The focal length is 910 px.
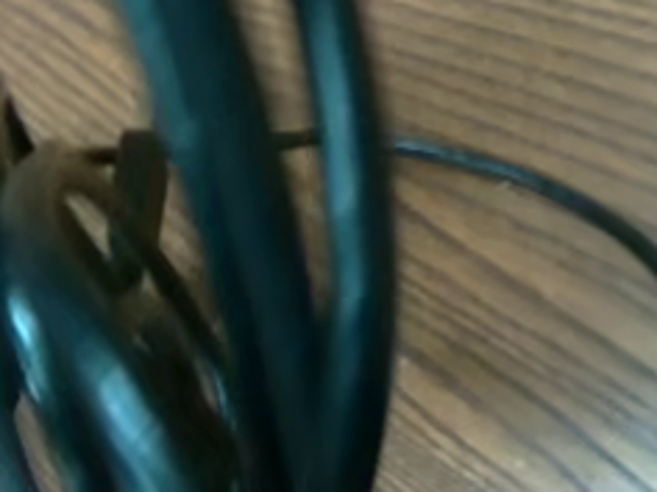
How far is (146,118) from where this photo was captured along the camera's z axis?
308 millimetres

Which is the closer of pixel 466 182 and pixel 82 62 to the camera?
pixel 466 182

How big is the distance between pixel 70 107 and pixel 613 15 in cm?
18.6

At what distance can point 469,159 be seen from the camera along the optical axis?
0.832ft

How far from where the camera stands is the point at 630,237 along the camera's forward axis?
0.226m

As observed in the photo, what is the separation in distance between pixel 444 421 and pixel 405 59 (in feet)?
0.369

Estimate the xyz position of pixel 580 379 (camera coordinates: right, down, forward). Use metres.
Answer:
(0.062, 0.033, 0.218)

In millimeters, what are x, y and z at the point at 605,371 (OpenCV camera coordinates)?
(68, 31, 217)

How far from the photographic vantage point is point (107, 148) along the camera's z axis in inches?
12.12

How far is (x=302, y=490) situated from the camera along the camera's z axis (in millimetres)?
81

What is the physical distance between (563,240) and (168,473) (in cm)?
17.7

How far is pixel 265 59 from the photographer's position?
0.977 ft

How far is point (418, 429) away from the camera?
0.754 feet

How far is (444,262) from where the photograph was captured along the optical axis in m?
0.245

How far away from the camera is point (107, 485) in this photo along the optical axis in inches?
3.01

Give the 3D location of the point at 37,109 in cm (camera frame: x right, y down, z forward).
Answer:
(-10.3, -4.9, 33.0)

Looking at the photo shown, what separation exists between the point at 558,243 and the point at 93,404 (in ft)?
0.583

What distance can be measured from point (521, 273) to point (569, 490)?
0.057 metres

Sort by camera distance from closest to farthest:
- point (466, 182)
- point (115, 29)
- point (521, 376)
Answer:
point (521, 376), point (466, 182), point (115, 29)

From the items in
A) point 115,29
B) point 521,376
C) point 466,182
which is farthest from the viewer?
point 115,29

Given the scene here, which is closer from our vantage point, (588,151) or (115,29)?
(588,151)
